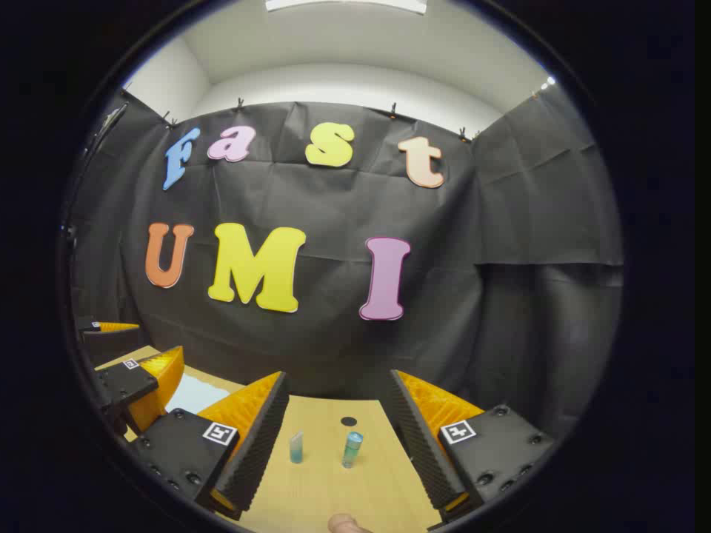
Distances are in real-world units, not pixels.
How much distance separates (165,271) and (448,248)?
1239 mm

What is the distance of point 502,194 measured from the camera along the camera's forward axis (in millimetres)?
800

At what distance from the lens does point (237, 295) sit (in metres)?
0.768

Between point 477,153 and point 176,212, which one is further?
point 477,153

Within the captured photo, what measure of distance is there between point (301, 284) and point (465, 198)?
0.812 metres

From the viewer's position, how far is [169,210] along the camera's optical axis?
2.666 ft

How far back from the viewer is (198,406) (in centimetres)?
50.9

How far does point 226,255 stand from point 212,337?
0.382 m

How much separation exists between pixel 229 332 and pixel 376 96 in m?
1.477

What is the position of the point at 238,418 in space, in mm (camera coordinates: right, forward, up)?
(-52, 75, -80)

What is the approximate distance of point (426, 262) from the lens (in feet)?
2.770

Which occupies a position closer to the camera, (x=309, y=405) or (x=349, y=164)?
(x=309, y=405)

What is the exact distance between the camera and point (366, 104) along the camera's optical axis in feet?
3.020

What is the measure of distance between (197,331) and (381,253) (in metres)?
0.822

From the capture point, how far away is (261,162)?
82.1 centimetres

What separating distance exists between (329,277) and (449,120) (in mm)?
1180

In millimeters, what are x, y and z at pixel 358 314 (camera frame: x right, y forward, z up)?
(10, 767, -182)

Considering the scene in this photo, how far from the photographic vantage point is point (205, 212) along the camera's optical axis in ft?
2.688

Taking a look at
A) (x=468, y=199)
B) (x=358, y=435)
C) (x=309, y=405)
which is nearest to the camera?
(x=358, y=435)

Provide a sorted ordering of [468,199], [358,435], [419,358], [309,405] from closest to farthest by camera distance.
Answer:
[358,435] < [309,405] < [419,358] < [468,199]

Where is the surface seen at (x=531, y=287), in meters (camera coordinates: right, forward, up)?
(0.659, 0.681, -0.085)

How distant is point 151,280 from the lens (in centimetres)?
77.8
